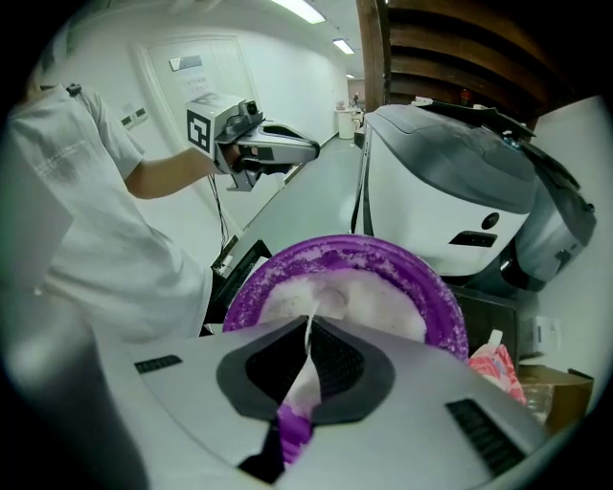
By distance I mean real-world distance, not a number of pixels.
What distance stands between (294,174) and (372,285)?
253.3 cm

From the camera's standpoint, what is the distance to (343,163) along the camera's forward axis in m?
2.38

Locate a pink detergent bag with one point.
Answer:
[498, 368]

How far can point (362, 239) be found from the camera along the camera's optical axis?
11.6 centimetres

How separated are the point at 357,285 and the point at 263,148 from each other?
7.81 inches

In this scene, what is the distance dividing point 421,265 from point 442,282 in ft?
0.07

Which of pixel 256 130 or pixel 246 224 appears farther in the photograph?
pixel 246 224

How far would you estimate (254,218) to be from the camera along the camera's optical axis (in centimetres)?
184.4

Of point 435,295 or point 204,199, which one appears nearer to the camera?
point 435,295

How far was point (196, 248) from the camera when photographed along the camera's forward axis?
4.110 feet

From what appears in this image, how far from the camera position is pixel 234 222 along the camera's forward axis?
159.6 centimetres

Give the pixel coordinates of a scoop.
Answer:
(306, 377)

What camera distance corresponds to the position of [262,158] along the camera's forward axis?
17.3 centimetres

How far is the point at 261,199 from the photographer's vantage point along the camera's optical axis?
1838 millimetres

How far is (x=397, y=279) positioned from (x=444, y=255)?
0.35 metres

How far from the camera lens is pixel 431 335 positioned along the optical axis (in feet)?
0.28

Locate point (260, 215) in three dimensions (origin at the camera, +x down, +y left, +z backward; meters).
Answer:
(-0.405, 0.679, -1.855)

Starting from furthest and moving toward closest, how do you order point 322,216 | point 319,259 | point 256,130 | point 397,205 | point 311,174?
point 311,174 → point 322,216 → point 397,205 → point 256,130 → point 319,259

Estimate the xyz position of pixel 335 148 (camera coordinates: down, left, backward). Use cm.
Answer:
(-222.2, -57.0, -291.2)
